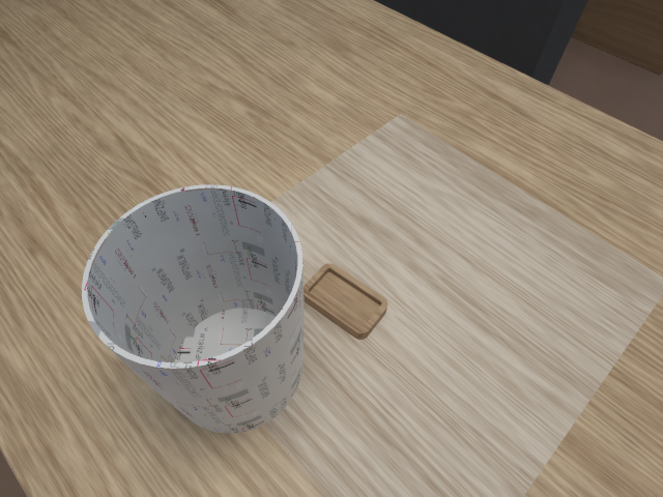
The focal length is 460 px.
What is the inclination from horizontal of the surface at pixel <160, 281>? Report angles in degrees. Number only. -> 88
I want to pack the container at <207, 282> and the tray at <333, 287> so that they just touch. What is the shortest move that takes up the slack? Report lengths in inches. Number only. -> 1
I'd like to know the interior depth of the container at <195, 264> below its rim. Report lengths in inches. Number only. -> 7
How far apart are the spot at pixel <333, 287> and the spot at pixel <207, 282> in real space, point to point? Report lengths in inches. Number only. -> 5
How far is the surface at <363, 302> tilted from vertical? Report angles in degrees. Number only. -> 89
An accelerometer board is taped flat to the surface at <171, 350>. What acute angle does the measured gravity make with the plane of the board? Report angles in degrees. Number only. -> 3
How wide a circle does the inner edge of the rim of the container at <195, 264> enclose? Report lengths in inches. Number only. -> 5
